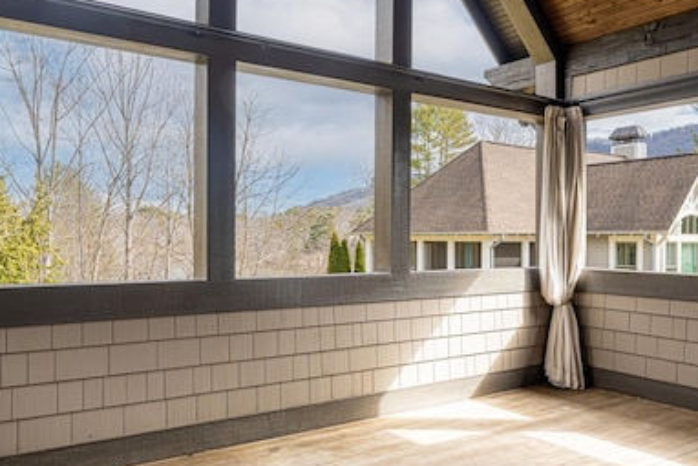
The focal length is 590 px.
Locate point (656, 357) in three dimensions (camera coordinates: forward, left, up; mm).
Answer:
(5272, -2737, -1109)

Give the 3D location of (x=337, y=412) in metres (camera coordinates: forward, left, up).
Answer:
(4.51, 0.09, -1.37)

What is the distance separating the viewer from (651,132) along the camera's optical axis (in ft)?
20.0

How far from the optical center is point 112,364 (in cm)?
359

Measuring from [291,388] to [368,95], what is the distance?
7.91ft

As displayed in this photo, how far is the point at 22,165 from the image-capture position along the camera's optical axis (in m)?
4.43

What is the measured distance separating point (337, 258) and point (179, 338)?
2008 mm

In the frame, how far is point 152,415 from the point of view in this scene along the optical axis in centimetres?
374

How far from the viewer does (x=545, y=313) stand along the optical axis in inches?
232

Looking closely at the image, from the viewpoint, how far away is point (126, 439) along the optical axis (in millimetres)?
3649

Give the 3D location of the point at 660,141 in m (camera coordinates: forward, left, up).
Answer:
(5.86, -3.05, 0.89)

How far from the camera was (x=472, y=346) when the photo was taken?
5345 mm

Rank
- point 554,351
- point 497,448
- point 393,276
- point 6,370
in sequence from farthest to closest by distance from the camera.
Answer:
point 554,351
point 393,276
point 497,448
point 6,370

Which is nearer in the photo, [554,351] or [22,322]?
[22,322]

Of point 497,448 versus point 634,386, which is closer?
point 497,448

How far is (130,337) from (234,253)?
2.86 feet

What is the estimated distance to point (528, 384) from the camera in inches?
227

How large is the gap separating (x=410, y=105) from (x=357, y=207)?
111 centimetres

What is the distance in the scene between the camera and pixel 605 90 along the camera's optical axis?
568 centimetres

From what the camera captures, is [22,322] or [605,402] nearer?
[22,322]

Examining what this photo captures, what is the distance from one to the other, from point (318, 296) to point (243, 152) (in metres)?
1.47

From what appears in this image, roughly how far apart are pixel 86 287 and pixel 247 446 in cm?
153

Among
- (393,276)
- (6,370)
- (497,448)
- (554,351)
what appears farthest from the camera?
(554,351)
